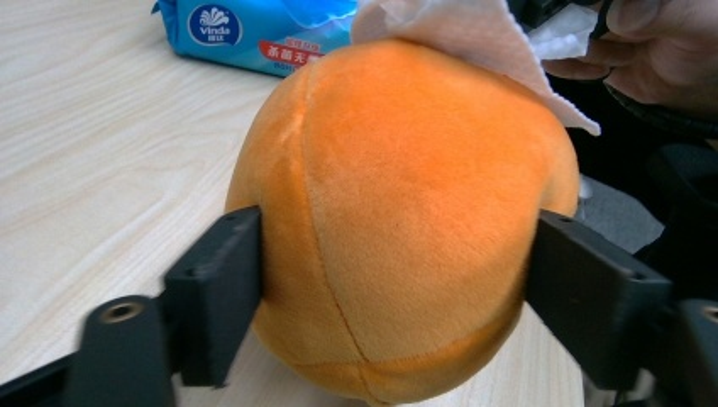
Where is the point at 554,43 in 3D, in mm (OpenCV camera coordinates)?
(59, -49, 110)

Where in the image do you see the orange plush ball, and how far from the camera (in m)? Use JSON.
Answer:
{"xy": [398, 221], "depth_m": 0.075}

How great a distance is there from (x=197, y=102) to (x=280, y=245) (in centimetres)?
20.1

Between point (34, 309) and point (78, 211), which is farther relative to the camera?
point (78, 211)

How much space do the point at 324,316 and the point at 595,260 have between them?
0.054 meters

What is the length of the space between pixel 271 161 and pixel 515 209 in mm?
56

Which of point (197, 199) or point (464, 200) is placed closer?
point (464, 200)

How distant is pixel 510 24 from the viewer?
9.9cm

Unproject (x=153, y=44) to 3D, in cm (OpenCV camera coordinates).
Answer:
(-15.7, -12.1, 27.9)

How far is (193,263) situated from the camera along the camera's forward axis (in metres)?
0.065

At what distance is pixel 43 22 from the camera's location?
26.0 cm

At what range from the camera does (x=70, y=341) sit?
0.435ft

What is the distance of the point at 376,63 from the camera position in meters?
0.088

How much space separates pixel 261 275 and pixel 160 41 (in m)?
0.276

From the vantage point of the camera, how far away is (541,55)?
0.365ft

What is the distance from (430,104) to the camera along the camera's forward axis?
83 millimetres

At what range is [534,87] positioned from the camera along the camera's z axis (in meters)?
0.113

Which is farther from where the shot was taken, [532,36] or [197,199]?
[197,199]
